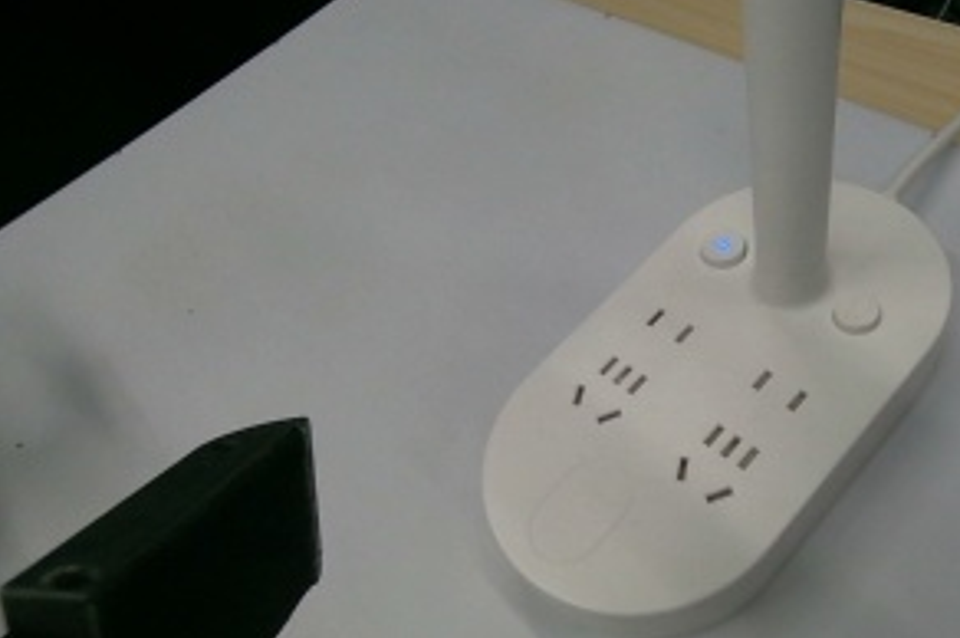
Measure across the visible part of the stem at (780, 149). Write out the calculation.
Real size ≈ 2.1 cm
Opposite edges: (751, 149), (833, 149)
Size in pixels = 833 − 751 = 82 px
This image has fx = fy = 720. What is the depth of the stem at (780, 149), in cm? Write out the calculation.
Distance from the camera = focal length × real size / size in pixels = 720 × 2.1 / 82 = 18.4 cm
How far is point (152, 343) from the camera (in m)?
0.348
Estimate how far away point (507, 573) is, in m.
0.240
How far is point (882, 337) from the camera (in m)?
0.220
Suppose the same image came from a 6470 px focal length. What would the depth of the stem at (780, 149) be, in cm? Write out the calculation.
Distance from the camera = focal length × real size / size in pixels = 6470 × 2.1 / 82 = 165.7 cm
